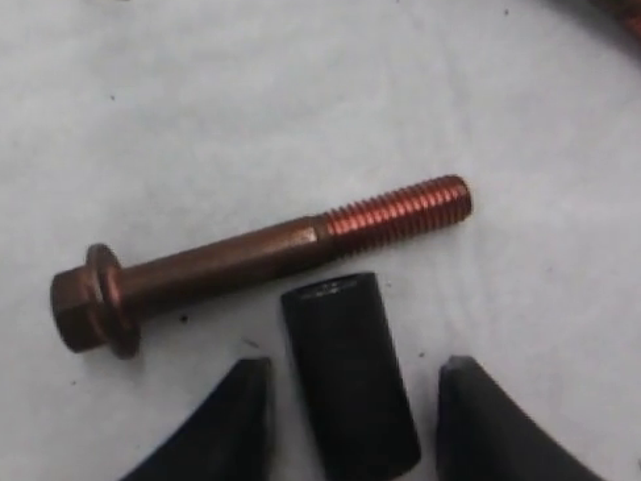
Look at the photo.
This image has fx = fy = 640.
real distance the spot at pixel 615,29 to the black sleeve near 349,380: 3 in.
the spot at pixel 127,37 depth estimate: 5 in.
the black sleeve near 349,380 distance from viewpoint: 4 in.
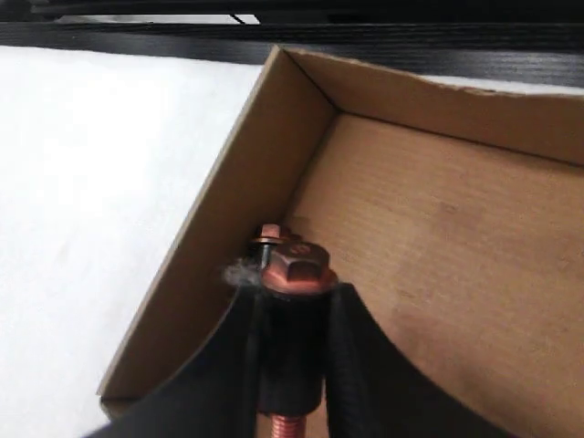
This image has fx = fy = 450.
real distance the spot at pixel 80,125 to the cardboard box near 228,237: 8 in.
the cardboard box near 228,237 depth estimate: 8 in.
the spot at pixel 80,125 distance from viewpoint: 13 in.
